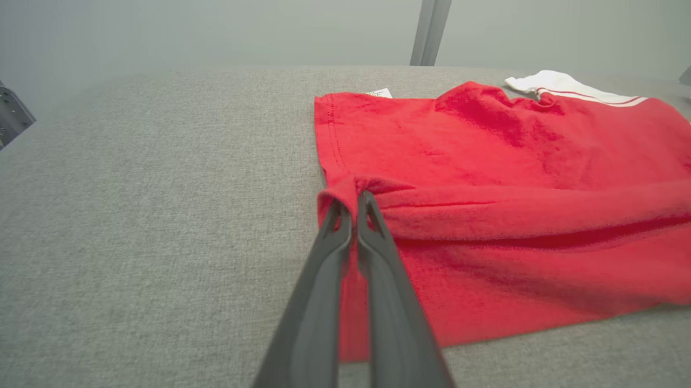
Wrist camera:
more distant of the point at (225, 37) / the point at (121, 354):
The point at (225, 37).
the point at (232, 86) depth estimate:
0.295 metres.
estimated depth of the point at (556, 37):
0.689 metres.
closer to camera (the point at (255, 186) vs the point at (530, 327)):
The point at (530, 327).
the point at (132, 364) z distance from camera:
0.112 metres.
